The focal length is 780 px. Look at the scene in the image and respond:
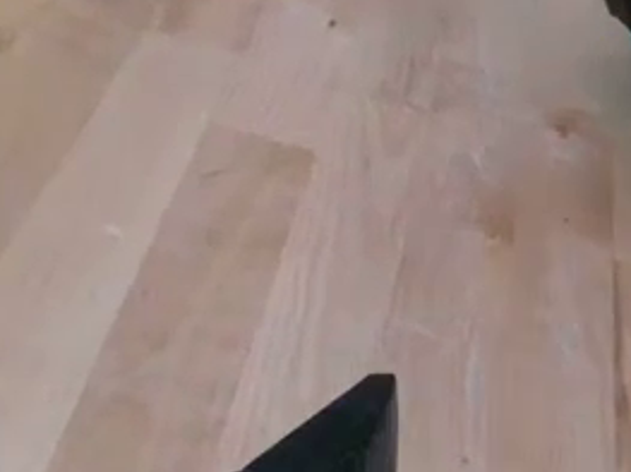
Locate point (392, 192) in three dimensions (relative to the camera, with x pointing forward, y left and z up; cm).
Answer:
(34.2, -3.5, 1.9)

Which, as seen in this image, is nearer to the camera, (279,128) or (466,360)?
(466,360)

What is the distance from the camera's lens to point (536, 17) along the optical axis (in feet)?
1.45

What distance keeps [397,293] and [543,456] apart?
3.33 inches

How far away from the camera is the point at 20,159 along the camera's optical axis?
0.33 m

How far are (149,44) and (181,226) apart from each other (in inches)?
4.35

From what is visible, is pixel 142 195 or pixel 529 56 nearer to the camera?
pixel 142 195

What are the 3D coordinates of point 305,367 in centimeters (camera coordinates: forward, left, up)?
(28.3, 0.2, -4.8)

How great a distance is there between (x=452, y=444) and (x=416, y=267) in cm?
7.8

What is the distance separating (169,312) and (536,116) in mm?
210

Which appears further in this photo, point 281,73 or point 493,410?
point 281,73

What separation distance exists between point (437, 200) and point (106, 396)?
0.519 ft

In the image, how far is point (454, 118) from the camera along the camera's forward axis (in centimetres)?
37.8

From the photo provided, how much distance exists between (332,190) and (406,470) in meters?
0.13

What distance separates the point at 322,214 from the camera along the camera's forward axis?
1.079 ft

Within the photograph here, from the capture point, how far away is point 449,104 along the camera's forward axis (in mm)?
384

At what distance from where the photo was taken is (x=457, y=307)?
0.31m

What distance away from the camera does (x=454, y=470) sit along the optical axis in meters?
0.26

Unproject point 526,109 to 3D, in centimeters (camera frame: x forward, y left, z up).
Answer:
(38.9, -10.8, 6.5)

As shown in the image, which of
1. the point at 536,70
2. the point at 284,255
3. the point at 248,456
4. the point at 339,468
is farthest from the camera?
the point at 536,70

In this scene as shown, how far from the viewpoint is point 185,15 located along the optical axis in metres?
0.40

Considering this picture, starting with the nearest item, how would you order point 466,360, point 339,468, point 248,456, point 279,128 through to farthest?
point 339,468, point 248,456, point 466,360, point 279,128

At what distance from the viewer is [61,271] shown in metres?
0.30
